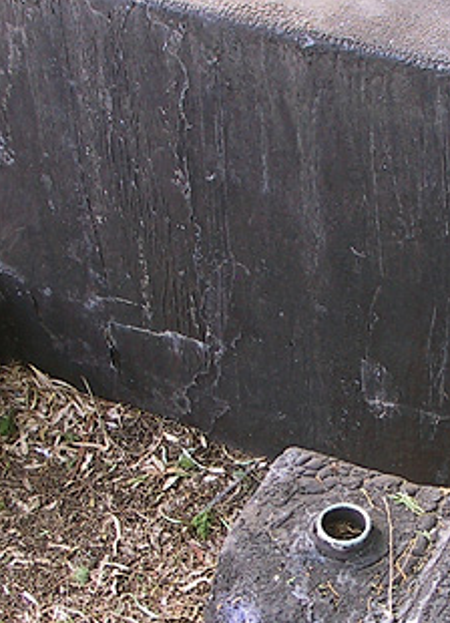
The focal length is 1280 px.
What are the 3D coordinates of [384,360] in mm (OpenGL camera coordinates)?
(477, -146, -3800)

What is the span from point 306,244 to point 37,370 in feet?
4.26

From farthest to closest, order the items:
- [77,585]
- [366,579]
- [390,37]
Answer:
[77,585] > [390,37] > [366,579]

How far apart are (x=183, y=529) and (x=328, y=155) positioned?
1357 millimetres

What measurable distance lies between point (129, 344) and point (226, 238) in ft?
2.15

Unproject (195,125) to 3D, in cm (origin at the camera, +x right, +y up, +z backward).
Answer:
(-8, 52, -372)

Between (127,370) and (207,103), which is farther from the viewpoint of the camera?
(127,370)

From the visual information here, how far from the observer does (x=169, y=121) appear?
3760 millimetres

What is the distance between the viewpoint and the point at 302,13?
3.48 m

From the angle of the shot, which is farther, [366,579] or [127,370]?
[127,370]

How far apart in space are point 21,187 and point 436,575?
248 centimetres

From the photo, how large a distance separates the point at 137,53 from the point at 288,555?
1.73 m

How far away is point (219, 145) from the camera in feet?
12.2

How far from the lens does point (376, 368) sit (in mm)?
3835

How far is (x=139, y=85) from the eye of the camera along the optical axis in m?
3.74

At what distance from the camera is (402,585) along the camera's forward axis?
7.84 ft

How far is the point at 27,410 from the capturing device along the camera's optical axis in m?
4.47

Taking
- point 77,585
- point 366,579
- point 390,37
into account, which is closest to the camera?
point 366,579

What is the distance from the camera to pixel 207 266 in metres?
3.96

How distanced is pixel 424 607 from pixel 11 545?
2.36 meters

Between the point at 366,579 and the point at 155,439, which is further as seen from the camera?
the point at 155,439

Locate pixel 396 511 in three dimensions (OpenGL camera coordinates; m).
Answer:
(0.35, -0.40, -2.54)

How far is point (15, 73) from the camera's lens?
3.95m
